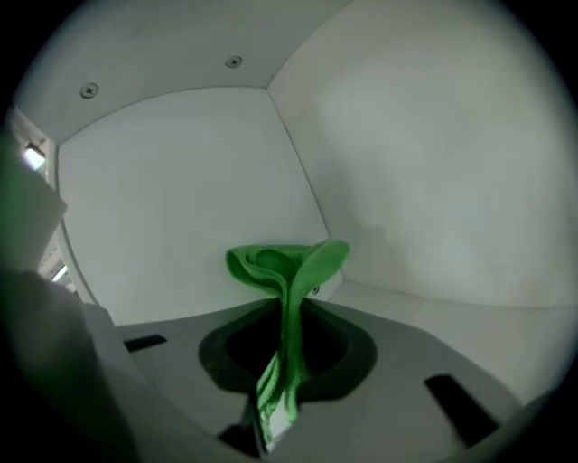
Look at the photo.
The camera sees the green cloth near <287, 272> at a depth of 112 mm.
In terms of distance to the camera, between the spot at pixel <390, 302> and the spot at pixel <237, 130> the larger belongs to the spot at pixel <390, 302>.
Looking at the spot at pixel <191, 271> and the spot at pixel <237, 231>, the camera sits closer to the spot at pixel <191, 271>.
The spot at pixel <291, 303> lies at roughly 96 mm from the camera.
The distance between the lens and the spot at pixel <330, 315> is 72 mm.
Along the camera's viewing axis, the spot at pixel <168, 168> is 80 mm out.
